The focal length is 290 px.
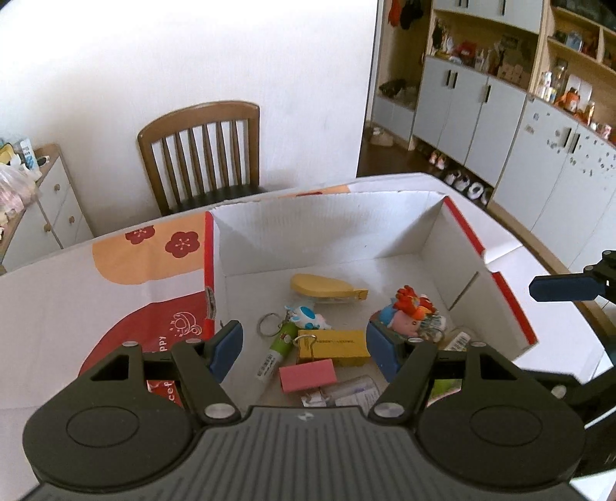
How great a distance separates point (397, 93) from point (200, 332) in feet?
9.65

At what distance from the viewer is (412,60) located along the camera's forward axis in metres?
2.24

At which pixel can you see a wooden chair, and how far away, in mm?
(204, 154), 1014 mm

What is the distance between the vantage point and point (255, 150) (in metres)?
1.06

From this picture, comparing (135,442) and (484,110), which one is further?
(484,110)

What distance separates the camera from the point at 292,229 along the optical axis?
0.31 m

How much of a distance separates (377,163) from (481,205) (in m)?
0.94

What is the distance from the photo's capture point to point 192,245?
1.332ft

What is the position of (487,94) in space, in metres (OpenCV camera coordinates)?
(1.323, -1.169, 1.517)

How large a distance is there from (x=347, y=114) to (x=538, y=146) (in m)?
1.36

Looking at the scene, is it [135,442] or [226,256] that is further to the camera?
[226,256]

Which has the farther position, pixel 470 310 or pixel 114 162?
pixel 114 162

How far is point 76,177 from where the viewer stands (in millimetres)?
802

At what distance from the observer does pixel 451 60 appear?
1.72 meters

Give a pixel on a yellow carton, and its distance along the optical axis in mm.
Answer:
(339, 345), 265 mm

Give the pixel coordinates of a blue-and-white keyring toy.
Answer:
(306, 316)

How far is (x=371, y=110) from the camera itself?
276.8 centimetres

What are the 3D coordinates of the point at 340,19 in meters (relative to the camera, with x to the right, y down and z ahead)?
(0.142, -0.918, 0.832)

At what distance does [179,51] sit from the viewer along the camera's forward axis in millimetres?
707

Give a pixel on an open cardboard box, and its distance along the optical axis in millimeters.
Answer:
(327,227), 324 millimeters

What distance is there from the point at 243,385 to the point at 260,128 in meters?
1.02

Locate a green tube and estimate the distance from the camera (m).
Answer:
(275, 355), 0.270 m

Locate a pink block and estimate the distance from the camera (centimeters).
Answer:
[306, 376], 24.5 centimeters
